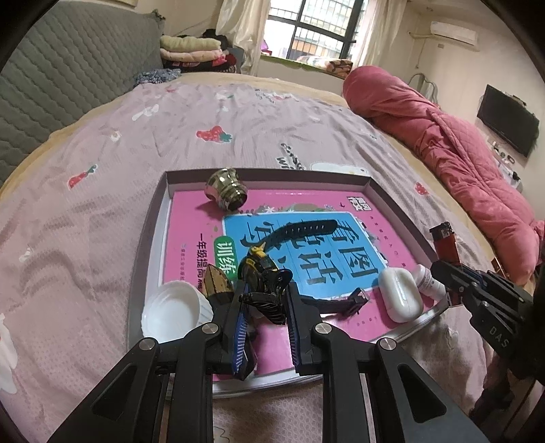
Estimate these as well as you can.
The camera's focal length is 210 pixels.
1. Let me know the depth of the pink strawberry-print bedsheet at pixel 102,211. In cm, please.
Roughly 18.8 centimeters.
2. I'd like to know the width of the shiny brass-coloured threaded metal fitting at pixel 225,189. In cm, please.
Probably around 4.6 centimeters.
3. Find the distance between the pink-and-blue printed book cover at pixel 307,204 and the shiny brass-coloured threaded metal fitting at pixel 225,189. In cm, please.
approx 11.0 centimeters
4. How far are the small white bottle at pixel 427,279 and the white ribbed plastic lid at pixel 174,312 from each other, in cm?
Estimated: 23.6 centimeters.
